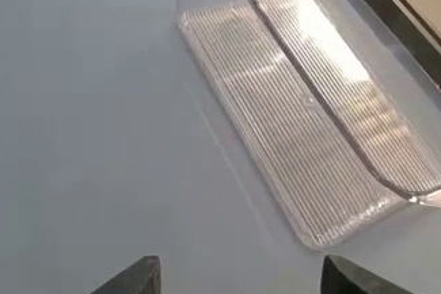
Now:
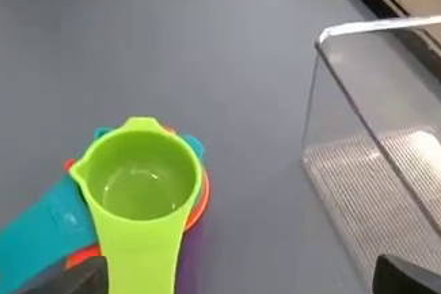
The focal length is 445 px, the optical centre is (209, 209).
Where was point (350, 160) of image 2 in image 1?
[233, 32]
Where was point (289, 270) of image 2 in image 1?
[169, 137]
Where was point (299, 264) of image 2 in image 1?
[179, 131]
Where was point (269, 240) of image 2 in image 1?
[147, 110]
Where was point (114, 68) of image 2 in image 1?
out of view
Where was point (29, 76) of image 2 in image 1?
out of view
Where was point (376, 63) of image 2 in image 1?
out of view
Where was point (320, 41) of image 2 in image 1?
out of view
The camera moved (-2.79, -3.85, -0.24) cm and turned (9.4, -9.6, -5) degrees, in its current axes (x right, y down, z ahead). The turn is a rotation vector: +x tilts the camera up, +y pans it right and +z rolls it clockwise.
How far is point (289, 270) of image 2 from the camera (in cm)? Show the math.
In image 1: (169, 137)
Lens distortion: small
With the camera's turn undone = (169, 137) rotated by (-9.4, 9.6, 5) degrees = (247, 211)
Parallax in y = 211 − 270 = -59 px
Pixels from centre = 211 − 209 = 2 px
Depth = (focal length × move down − pixels from centre × move ahead) ÷ parallax = (445 × (-3.85) − 2 × (-0.24)) ÷ (-59) = (-1713.25 − (-0.48)) ÷ (-59) = -1712.77 ÷ (-59) = 29.0 cm
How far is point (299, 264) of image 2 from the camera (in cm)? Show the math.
In image 1: (179, 131)
Lens distortion: small
With the camera's turn undone = (179, 131) rotated by (-9.4, 9.6, 5) degrees = (257, 206)
Parallax in y = 206 − 264 = -58 px
Pixels from centre = 206 − 209 = -3 px
Depth = (focal length × move down − pixels from centre × move ahead) ÷ parallax = (445 × (-3.85) − (-3) × (-0.24)) ÷ (-58) = (-1713.25 − 0.72) ÷ (-58) = -1713.97 ÷ (-58) = 29.6 cm
